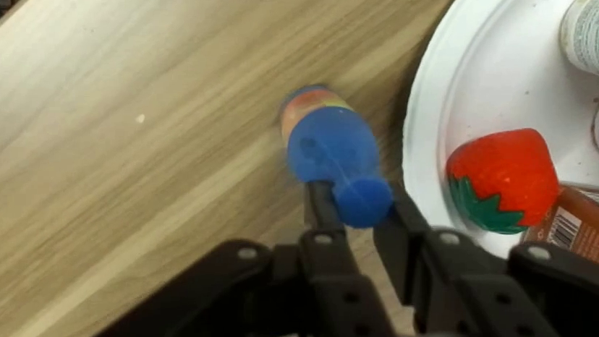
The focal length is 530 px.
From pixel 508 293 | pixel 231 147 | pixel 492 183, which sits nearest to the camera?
pixel 508 293

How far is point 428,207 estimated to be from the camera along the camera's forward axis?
0.834 ft

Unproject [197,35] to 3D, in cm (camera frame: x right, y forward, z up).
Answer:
(-4.7, 23.9, 6.1)

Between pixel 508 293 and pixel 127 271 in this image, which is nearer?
pixel 508 293

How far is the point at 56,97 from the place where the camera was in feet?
0.800

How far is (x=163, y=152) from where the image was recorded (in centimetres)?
25.7

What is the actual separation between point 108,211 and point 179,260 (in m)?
0.045

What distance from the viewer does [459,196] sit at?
24.4 centimetres

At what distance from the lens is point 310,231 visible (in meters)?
0.133

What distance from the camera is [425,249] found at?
0.428 ft

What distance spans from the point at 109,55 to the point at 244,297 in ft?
0.549

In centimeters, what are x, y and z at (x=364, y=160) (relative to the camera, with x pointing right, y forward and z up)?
(2.1, 17.3, 0.3)

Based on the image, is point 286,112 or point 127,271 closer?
point 286,112

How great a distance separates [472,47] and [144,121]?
154 mm

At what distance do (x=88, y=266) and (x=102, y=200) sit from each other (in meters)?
0.039

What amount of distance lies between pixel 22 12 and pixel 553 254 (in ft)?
0.751

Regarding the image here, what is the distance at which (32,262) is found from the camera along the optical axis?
0.894 feet

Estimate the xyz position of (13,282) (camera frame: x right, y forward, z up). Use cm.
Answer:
(-15.3, 27.6, -6.1)

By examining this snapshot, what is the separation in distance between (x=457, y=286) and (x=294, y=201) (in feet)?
0.551

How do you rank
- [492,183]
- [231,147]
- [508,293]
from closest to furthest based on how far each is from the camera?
[508,293] < [492,183] < [231,147]

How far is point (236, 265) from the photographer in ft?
0.379

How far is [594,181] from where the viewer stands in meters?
0.279
